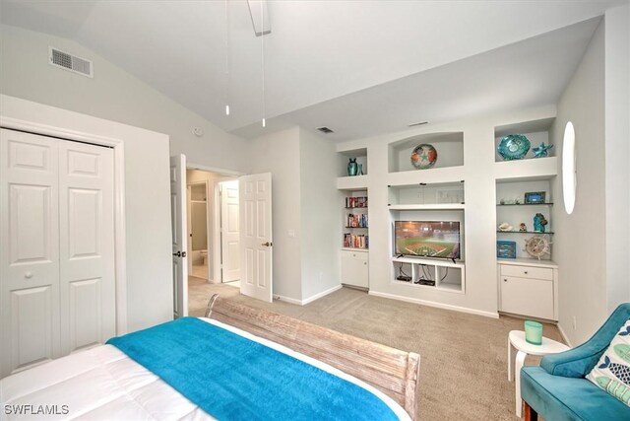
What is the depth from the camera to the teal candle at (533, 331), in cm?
179.4
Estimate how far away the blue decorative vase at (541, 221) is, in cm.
334.9
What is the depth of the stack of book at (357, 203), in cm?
470.7
